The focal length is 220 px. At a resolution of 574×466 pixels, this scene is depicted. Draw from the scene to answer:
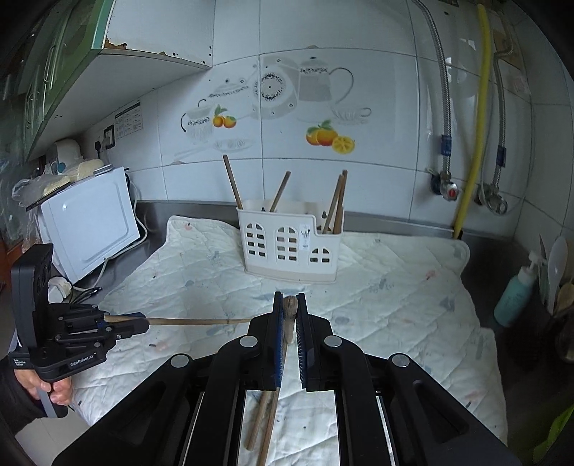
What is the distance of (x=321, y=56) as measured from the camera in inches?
12.51

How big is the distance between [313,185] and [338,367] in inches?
16.96

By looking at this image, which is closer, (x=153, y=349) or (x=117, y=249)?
(x=153, y=349)

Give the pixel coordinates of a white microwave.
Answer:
(90,229)

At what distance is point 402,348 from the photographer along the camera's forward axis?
0.271 meters

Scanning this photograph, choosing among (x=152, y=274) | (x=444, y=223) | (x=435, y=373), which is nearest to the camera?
(x=435, y=373)

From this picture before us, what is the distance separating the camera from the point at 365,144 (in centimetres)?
38.7

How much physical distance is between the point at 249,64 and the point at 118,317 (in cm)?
51.9

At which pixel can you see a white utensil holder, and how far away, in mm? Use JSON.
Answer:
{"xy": [291, 247], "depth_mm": 403}

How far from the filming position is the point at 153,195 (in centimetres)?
61.3

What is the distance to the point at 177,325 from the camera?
1.052 feet

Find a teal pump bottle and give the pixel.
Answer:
(513,294)

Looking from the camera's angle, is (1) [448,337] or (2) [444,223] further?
(2) [444,223]

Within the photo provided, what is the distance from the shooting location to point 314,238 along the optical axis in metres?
0.385

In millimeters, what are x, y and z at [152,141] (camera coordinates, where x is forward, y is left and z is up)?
(519, 401, 305)

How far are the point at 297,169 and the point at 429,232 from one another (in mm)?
314

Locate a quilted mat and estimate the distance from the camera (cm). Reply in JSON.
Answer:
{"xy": [395, 287], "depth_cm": 40.0}

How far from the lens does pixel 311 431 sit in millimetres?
180

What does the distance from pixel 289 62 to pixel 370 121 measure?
209mm

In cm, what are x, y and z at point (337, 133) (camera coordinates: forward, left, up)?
(39.2, -10.1, 22.0)

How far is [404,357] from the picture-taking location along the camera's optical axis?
0.199 feet
